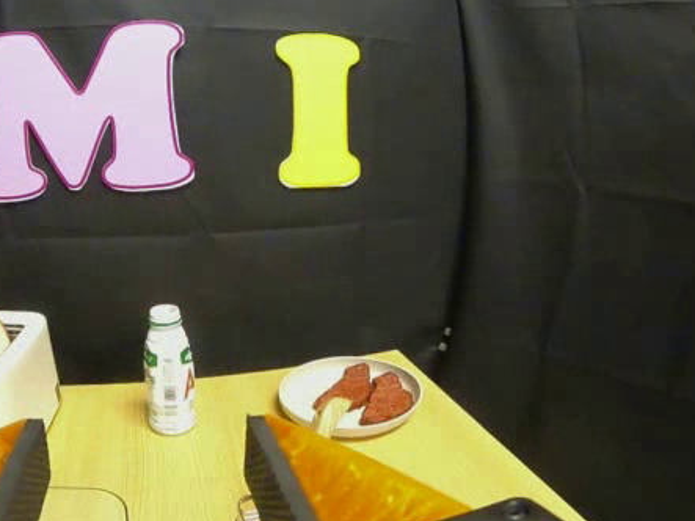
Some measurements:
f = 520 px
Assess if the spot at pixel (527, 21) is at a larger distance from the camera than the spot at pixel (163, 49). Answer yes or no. Yes
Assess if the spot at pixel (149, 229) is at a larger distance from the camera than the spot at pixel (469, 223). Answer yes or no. No
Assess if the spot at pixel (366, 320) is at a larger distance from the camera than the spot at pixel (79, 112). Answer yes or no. Yes
